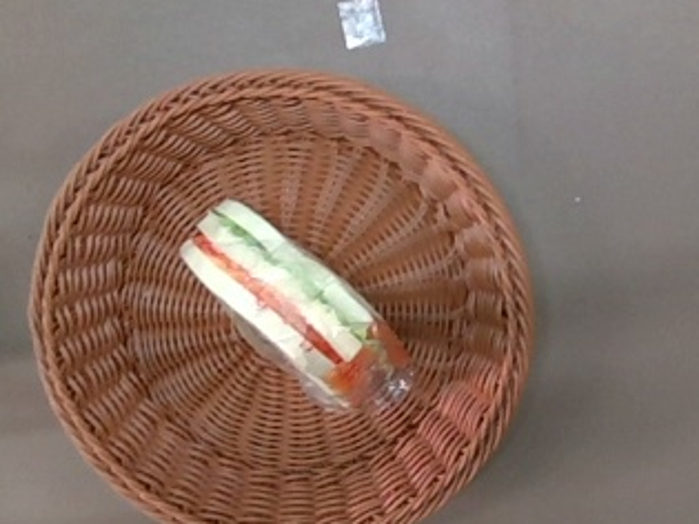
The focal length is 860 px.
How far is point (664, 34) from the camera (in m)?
0.544
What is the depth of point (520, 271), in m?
0.503
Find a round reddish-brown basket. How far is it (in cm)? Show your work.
Pixel: (198, 427)
Edges: (32, 313), (531, 313)
Size in the image = 531 - 32 = 499 px
Real size ≈ 29.4 cm
Depth = focal length * real size / size in the image = 860 * 29.4 / 499 = 50.7 cm
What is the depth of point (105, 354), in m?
0.537
